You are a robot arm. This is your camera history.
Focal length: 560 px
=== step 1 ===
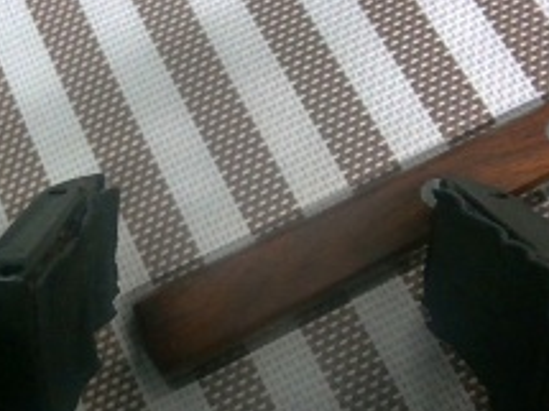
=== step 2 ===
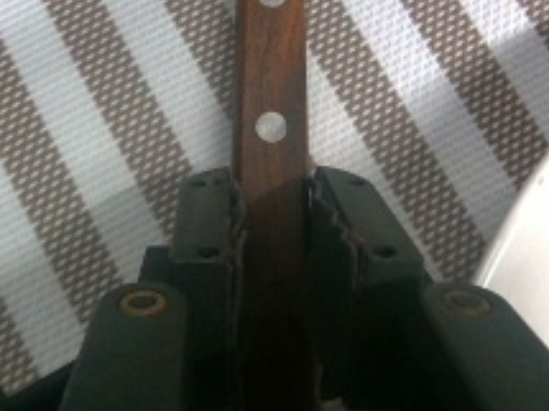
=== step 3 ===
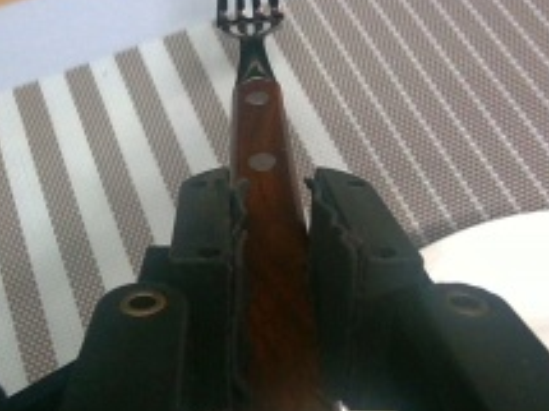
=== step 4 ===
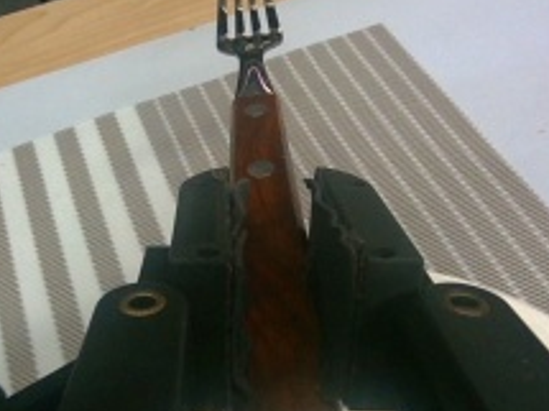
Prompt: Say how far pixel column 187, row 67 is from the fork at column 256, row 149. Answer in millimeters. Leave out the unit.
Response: 177

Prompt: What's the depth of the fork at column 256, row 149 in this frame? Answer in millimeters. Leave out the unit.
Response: 149

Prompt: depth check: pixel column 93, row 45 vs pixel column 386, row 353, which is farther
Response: pixel column 93, row 45

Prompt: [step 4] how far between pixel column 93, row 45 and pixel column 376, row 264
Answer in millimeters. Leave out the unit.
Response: 321

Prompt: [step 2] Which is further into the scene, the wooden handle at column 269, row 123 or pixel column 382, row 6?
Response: pixel column 382, row 6

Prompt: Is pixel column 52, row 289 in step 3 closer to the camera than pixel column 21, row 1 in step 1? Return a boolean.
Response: False

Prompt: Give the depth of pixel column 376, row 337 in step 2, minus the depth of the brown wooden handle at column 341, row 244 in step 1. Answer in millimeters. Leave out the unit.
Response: -31

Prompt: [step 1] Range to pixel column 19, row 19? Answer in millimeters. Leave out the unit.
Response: 125

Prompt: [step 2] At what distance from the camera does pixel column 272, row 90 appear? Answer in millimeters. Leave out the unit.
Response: 97

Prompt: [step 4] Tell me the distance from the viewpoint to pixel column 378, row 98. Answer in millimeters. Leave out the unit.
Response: 296

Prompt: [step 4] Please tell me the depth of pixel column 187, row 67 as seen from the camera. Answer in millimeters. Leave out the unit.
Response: 308

